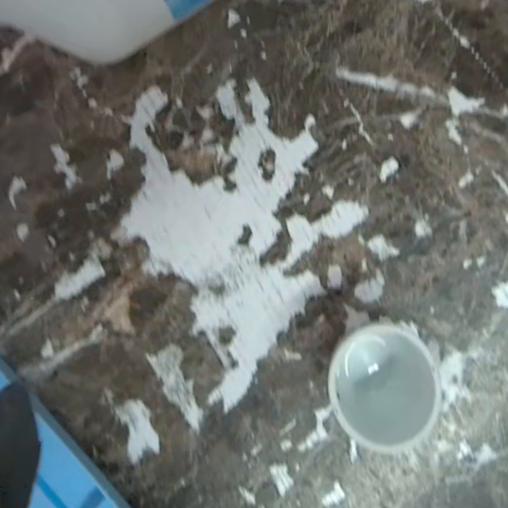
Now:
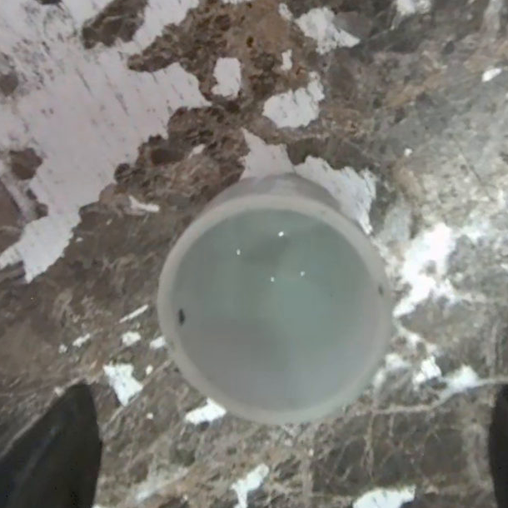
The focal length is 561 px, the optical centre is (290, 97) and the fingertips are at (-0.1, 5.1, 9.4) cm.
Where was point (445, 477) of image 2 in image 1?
out of view
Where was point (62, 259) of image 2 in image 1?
[246, 394]
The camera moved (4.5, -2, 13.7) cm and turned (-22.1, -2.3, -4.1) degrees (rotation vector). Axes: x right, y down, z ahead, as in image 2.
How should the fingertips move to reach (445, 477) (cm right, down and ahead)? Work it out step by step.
Same point in image 1: out of view, so can't triangulate
Depth by eye ≈ 15.7 cm
Right of the camera ≈ 4.4 cm
Down from the camera ≈ 10.0 cm
Offset = (right, down, depth) - fingertips = (4.4, 10.0, 15.7) - (-0.1, 5.1, 9.4) = (4.5, 4.9, 6.3) cm
Between the fingers? no
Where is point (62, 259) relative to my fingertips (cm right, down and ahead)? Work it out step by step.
Same point in image 1: (246, 394)
Lens distortion: small
With the camera's turn undone = (246, 394) rotated by (22.1, 2.3, 4.1) degrees = (261, 151)
Parallax in x = 261 - 62 = 199 px
Pixels from centre = 261 - 290 = -29 px
Depth = (focal length * move right - pixels from centre * move ahead) / parallax = (561 * 4.5 - (-29) * 13.7) / 199 = (2524.5 - (-397.3)) / 199 = 2921.8 / 199 = 14.7 cm
Right of the camera ≈ -5.9 cm
Down from the camera ≈ 4.0 cm
Offset = (right, down, depth) - fingertips = (-5.9, 4.0, 14.7) - (-0.1, 5.1, 9.4) = (-5.8, -1.1, 5.3) cm
Between the fingers? no
